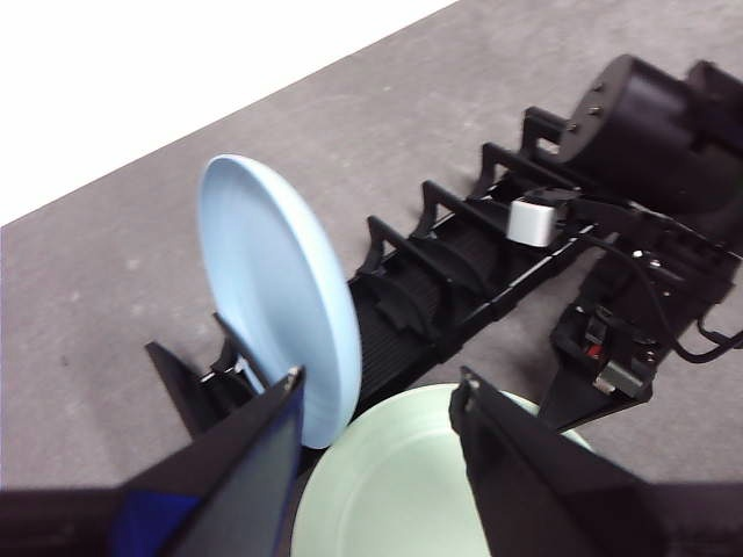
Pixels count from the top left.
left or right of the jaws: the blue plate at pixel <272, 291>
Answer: left
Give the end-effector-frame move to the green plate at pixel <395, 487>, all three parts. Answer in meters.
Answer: right by 0.009 m, then down by 0.194 m, then forward by 0.189 m
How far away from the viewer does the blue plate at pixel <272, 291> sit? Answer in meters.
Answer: about 0.398 m
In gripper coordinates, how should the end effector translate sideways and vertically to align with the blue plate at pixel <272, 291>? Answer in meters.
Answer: left by 0.083 m, then down by 0.077 m
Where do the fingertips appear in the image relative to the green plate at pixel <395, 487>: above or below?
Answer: above
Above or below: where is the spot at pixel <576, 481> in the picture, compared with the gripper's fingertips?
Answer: below
